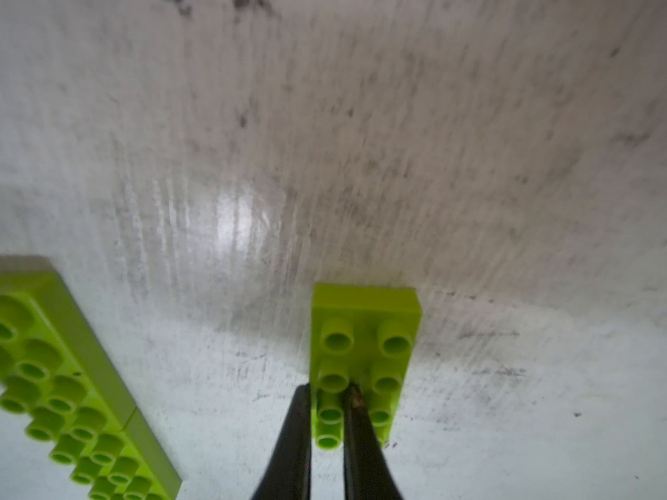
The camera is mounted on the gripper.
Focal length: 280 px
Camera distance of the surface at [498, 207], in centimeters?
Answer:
7.9 cm
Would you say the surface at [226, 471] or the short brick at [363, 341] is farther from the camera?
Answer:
the surface at [226, 471]
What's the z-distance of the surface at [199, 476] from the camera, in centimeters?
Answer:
14.3 cm
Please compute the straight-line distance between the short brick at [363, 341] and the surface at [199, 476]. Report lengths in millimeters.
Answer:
126 mm
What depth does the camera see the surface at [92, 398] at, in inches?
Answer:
3.8 in
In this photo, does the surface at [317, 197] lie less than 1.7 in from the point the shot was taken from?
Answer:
no
